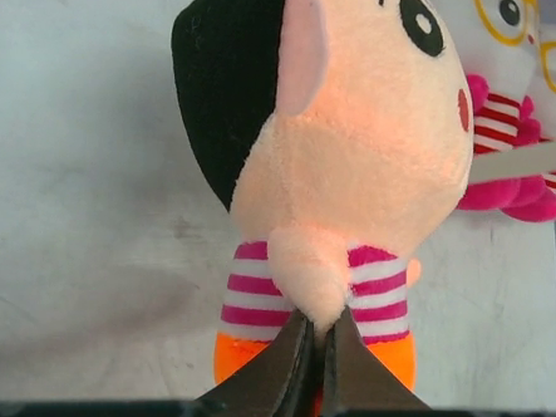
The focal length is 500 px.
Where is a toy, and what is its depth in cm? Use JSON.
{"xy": [324, 96], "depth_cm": 12.5}
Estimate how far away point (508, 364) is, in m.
0.56
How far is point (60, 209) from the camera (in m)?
0.20
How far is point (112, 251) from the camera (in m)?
0.22
